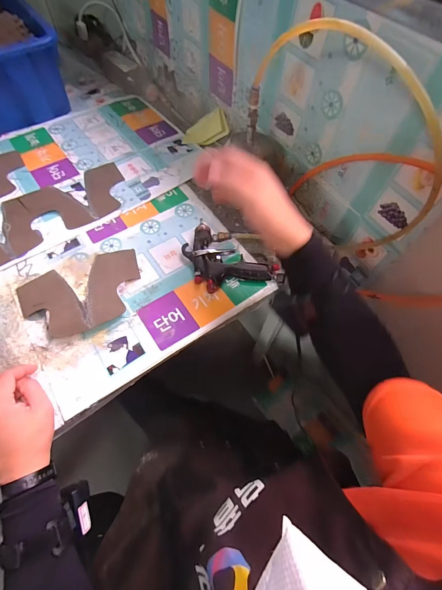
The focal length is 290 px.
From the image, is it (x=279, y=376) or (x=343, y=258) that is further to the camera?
(x=279, y=376)

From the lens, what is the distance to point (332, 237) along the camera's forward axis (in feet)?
1.84

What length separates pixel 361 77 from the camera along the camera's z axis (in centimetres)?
38.7

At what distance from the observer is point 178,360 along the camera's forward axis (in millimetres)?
988

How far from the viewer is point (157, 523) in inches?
19.91

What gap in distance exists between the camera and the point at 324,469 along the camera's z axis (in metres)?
0.33

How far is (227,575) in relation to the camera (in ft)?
0.88

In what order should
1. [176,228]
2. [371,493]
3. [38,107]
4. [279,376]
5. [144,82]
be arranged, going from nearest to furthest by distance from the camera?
[371,493] → [176,228] → [38,107] → [144,82] → [279,376]

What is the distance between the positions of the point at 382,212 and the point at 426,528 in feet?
1.32

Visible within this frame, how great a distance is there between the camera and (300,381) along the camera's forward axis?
40.35 inches

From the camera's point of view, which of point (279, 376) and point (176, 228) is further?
point (279, 376)

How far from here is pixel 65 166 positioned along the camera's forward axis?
2.120ft

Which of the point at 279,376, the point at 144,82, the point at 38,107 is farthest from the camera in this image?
the point at 279,376

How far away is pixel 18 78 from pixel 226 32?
1.540 ft

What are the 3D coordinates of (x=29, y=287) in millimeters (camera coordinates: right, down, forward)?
(-323, -12, 489)

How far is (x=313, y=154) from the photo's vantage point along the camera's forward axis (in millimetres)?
511

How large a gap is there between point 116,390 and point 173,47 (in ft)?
2.59

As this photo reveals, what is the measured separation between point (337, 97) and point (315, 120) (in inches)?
1.97

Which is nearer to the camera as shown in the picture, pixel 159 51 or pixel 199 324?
pixel 199 324

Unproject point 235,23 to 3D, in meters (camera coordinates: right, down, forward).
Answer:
(0.025, -0.478, 0.510)

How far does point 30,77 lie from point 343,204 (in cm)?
73.9

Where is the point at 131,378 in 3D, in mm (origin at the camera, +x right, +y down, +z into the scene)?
(-130, 121, 423)

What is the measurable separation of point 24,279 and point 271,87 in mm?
549
